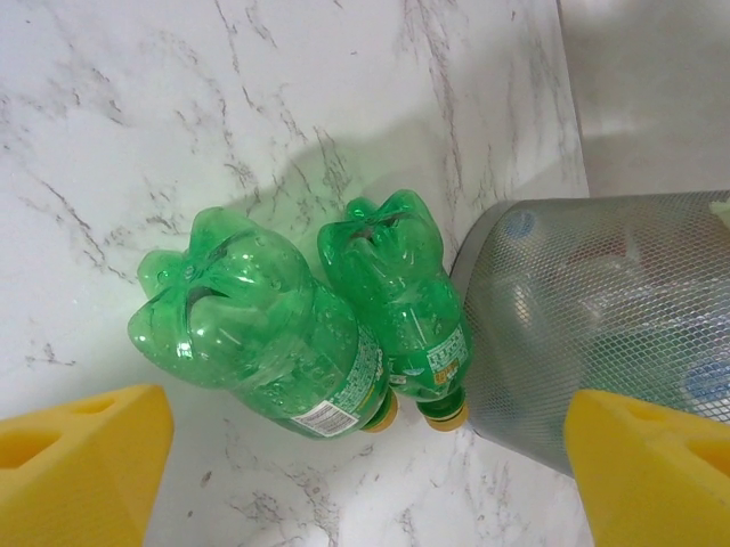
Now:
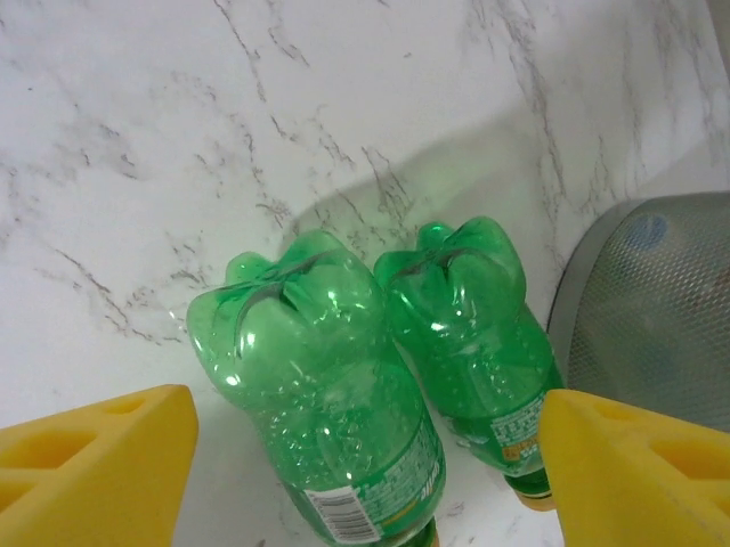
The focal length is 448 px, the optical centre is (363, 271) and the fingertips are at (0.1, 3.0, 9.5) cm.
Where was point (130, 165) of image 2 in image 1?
[117, 111]
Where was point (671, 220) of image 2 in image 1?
[538, 216]
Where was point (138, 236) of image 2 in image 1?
[120, 179]
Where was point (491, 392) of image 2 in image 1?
[423, 330]
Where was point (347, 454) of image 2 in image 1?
[314, 382]
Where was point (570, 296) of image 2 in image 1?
[463, 273]
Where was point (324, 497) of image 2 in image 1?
[308, 416]
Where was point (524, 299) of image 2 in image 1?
[441, 260]
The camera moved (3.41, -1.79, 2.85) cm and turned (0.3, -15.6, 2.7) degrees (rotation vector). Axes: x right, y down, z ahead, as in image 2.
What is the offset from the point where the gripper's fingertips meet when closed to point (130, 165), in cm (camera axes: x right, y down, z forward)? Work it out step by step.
Same point in image 1: (117, 111)
Lens distortion: small
With the camera's turn undone = (117, 111) rotated by (-0.3, 15.6, -2.7) degrees = (252, 138)
Disparity in x = 252 - 130 = 122 px
Pixels from centre = 252 - 363 = -111 px
Depth = (focal length * move right - pixels from centre * move ahead) / disparity = (448 * 3.41 - (-111) * 2.85) / 122 = (1527.68 - (-316.35)) / 122 = 1844.03 / 122 = 15.1 cm
Right of the camera = (x - centre x) * depth / focal length = (130 - 363) * 15.1 / 448 = -7.9 cm
Down from the camera = (y - centre y) * depth / focal length = (165 - 271) * 15.1 / 448 = -3.6 cm
From the fingertips = (right, down, depth) - fingertips = (-7.9, -3.6, 15.1) - (0.1, 3.0, 9.5) = (-8.0, -6.6, 5.6) cm
Between the fingers? no
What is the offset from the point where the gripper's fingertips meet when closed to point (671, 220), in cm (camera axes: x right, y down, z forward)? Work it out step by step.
Same point in image 1: (538, 216)
Lens distortion: small, but the point shifts too little to triangulate reliably
Depth ~ 25.4 cm
Right of the camera ~ 17.7 cm
Down from the camera ~ -2.9 cm
From the fingertips = (right, down, depth) - fingertips = (17.7, -2.9, 25.4) - (0.1, 3.0, 9.5) = (17.6, -5.9, 15.9) cm
Between the fingers? no
